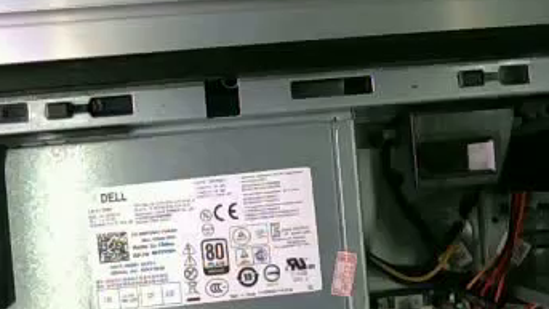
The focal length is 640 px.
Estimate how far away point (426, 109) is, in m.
0.218
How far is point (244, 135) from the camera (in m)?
0.215
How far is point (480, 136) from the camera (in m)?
0.223
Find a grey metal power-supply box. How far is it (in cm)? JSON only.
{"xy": [178, 242], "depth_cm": 21.6}
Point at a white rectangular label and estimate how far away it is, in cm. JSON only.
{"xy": [220, 237], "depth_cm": 21.6}
